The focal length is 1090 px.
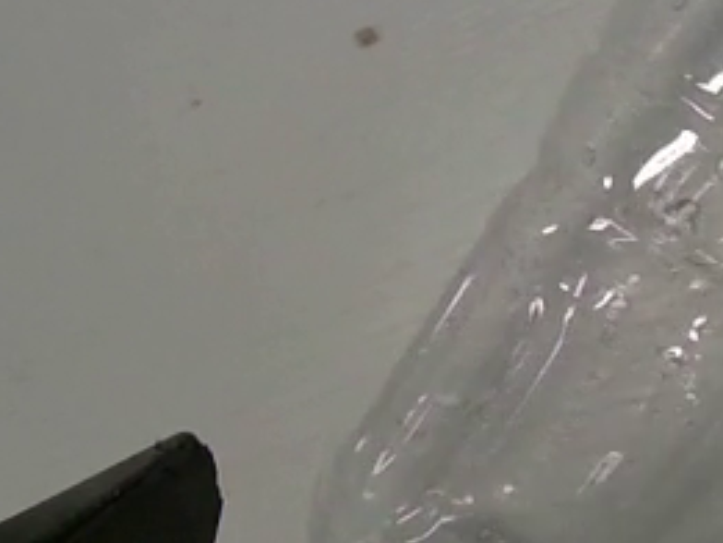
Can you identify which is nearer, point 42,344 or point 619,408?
point 619,408

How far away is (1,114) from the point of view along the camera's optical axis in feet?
1.160

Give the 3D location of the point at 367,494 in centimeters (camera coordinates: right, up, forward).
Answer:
(0.2, -5.8, 28.3)

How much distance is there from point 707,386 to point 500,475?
5.7 cm

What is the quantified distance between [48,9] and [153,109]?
51 millimetres

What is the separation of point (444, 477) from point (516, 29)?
113 mm

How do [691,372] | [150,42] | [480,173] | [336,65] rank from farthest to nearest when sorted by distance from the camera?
1. [150,42]
2. [336,65]
3. [480,173]
4. [691,372]

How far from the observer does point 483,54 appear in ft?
0.900

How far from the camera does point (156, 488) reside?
0.132 metres

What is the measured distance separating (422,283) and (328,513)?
6.6 centimetres

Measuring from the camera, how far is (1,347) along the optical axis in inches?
13.71

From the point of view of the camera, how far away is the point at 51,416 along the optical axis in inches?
13.27

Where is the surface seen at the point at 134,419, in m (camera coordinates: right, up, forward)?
(-0.063, -0.043, 0.321)

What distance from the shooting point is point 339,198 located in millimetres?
293

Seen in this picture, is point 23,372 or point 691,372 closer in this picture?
point 691,372

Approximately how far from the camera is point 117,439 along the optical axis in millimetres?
324

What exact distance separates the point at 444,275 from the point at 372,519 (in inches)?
2.60

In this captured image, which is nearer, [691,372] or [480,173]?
[691,372]

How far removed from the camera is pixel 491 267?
0.881ft

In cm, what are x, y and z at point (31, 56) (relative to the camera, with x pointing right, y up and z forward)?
(-9.6, 6.3, 34.9)

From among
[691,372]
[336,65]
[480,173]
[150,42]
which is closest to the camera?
[691,372]

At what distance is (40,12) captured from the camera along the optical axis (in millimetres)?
348

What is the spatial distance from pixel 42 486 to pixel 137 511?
0.741ft
